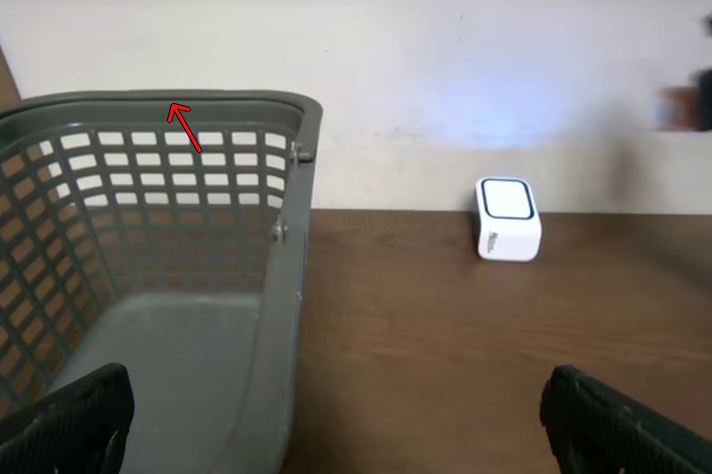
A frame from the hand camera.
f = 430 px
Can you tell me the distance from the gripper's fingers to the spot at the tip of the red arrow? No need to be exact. 0.37 metres in a straight line.
